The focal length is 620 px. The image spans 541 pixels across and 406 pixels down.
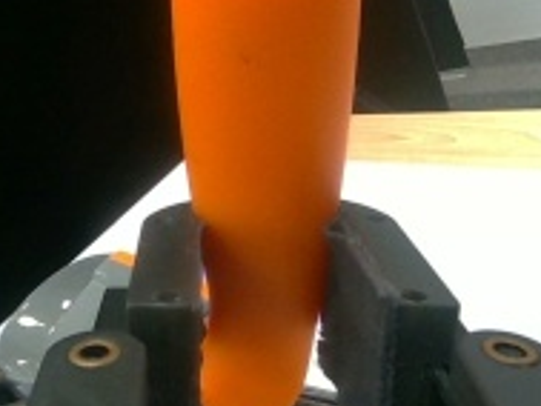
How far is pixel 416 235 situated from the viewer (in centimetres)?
41.1

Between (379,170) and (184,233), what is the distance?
41.6 cm

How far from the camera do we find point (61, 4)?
855 mm

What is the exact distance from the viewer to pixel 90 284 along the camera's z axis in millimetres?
554

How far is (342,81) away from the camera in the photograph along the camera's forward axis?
0.090 metres

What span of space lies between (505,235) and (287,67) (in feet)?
1.055

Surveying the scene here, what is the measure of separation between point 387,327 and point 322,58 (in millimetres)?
37

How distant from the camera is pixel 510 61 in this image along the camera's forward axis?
1820mm

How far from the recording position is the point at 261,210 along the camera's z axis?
0.305ft

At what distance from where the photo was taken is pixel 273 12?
8.2 cm

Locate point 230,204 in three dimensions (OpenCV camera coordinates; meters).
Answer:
(-0.006, 0.000, 0.093)

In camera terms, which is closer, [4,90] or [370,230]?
[370,230]

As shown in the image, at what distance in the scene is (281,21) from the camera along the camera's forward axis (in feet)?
0.271

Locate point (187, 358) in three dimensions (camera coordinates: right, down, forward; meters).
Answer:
(-0.010, 0.019, 0.076)

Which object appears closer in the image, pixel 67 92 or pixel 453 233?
pixel 453 233

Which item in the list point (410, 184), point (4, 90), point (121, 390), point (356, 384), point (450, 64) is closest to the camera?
point (121, 390)

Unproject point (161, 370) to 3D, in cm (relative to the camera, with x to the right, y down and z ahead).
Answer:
(-1.4, 2.1, 7.5)

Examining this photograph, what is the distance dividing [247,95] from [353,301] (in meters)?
0.032

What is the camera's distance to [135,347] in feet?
0.233

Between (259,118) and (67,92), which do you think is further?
(67,92)

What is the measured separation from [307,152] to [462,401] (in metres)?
0.039

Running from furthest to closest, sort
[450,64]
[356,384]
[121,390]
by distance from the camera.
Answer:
[450,64] → [356,384] → [121,390]
